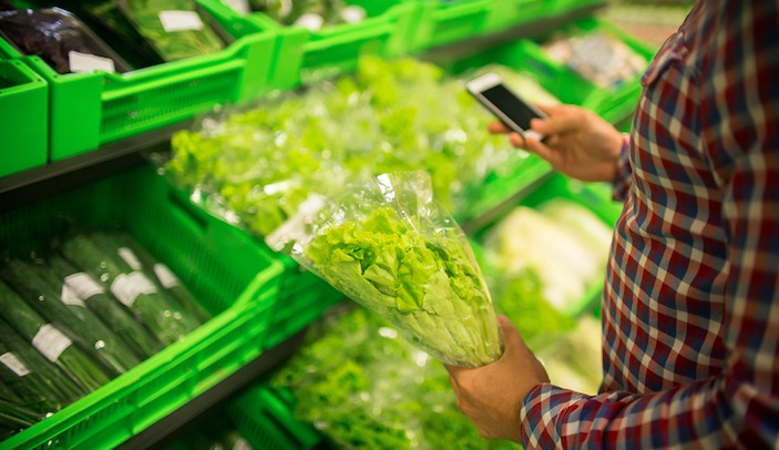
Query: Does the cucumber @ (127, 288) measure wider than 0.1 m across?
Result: no
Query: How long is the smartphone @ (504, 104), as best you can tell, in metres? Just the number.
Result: 0.14
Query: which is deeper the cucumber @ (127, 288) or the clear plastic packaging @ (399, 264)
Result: cucumber
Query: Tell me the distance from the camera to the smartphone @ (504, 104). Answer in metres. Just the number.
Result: 1.38
